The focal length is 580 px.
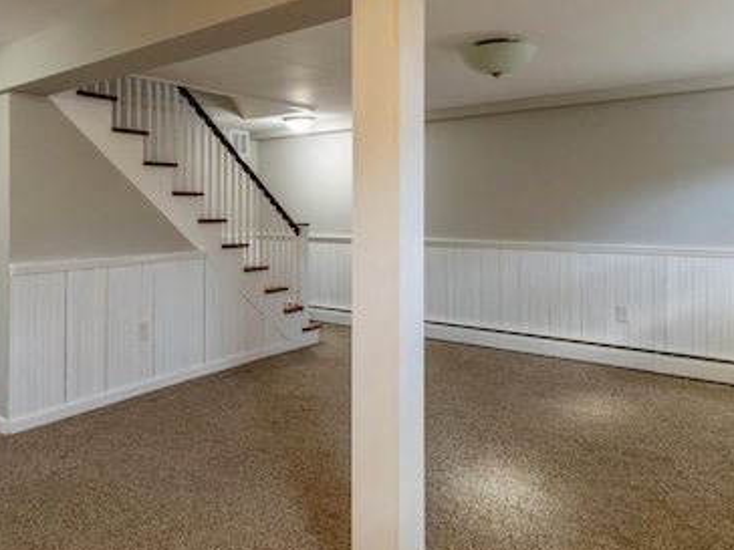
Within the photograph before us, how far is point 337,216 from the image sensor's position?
673cm

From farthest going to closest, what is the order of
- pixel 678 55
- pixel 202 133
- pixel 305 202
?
pixel 305 202, pixel 202 133, pixel 678 55

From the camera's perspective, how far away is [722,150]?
438 cm

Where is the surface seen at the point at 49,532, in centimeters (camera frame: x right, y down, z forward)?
(-127, 102, 236)

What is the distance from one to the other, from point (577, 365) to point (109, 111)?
405 centimetres

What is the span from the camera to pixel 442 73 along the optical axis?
405cm

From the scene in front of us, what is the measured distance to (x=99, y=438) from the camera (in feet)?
10.8

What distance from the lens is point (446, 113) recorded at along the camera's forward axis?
5479 millimetres

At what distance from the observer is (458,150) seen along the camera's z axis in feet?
18.5

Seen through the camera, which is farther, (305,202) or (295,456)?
(305,202)

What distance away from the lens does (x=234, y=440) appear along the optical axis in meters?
3.32

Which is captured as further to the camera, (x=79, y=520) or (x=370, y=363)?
(x=79, y=520)

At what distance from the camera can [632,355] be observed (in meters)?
4.81

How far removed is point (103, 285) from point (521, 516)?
9.29ft

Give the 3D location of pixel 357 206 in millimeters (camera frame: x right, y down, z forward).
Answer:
(-32, -223, 1835)

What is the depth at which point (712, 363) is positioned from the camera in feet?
14.8

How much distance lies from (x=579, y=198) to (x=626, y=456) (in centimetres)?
247

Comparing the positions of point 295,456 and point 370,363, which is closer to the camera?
point 370,363

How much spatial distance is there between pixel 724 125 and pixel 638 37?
5.28ft

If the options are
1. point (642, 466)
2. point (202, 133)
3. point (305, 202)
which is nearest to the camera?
point (642, 466)

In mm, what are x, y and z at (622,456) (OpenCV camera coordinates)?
(1310, 921, 3196)

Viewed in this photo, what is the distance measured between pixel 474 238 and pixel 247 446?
3.21 m

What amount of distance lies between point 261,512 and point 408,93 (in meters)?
1.85
